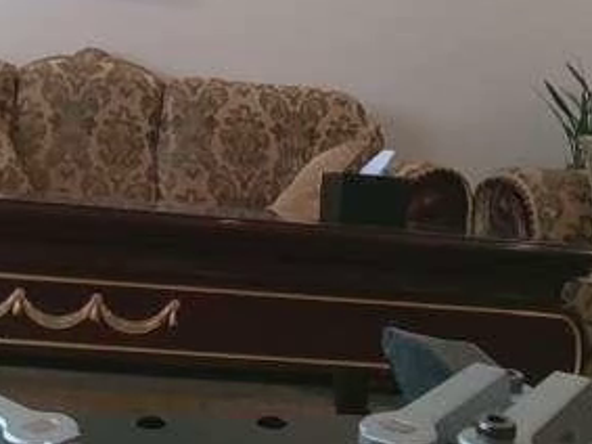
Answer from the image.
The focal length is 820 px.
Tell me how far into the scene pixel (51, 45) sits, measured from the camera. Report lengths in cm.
306.8
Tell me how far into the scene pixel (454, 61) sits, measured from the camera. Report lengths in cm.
347.4
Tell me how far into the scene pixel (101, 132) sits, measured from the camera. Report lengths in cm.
283.3
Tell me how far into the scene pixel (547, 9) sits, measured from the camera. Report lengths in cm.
356.3
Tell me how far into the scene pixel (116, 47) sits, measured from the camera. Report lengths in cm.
313.3
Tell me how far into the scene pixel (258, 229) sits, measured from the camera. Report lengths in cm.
114.3
